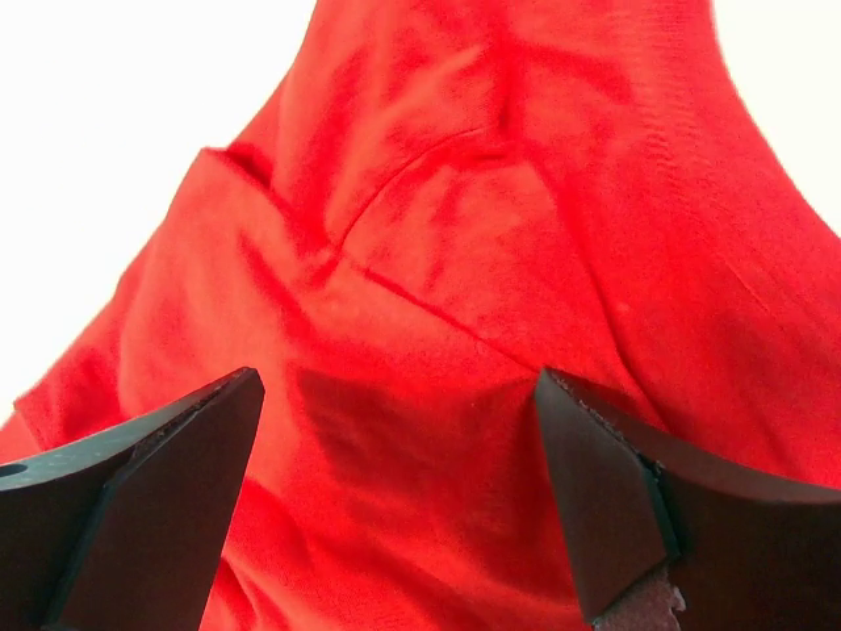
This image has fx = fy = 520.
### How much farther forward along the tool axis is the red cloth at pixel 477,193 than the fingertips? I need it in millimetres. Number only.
47

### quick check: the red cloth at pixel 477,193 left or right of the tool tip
right

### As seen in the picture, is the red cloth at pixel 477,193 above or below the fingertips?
above

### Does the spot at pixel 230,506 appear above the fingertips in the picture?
no

